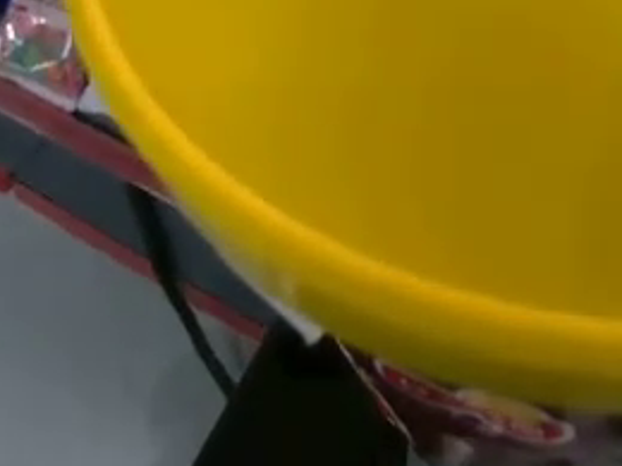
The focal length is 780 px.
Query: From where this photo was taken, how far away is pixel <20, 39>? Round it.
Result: 3 ft
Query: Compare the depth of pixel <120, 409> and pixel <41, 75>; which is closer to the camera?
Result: pixel <41, 75>
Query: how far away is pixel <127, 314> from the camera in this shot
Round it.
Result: 4 ft
